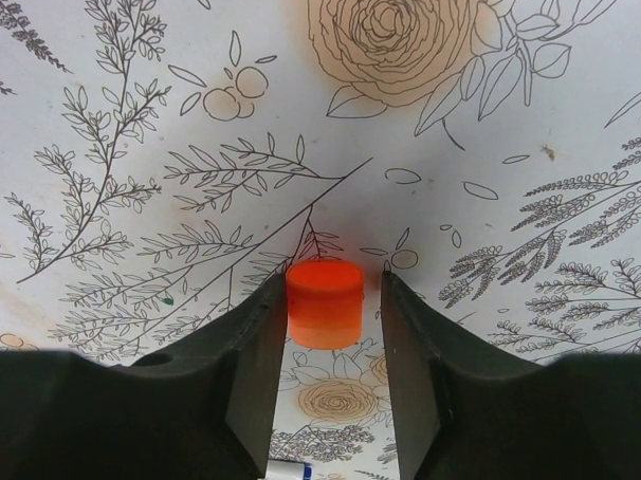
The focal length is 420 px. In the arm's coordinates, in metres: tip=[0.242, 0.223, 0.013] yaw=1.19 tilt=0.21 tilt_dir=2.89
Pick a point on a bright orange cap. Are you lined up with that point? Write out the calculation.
Bright orange cap: at (325, 290)
Where the gripper would land: (335, 284)
Offset right in the image ≈ -0.003 m
Offset up in the image ≈ 0.008 m
Image right, in the arm's axes = (cos(yaw), sin(yaw)) = (cos(1.19), sin(1.19)) = (0.372, 0.928)
Image up, in the arm's axes = (-sin(yaw), cos(yaw)) = (-0.928, 0.372)
Move = offset right * image right + offset up * image up = -0.003 * (0.372, 0.928) + 0.008 * (-0.928, 0.372) = (-0.009, 0.000) m
Goal = tip + move = (0.242, 0.223) + (-0.009, 0.000) = (0.233, 0.223) m
Distance to move = sqrt((-0.009)^2 + 0.000^2) = 0.009 m
Lined up (within 0.02 m)? 0.009 < 0.02, so yes
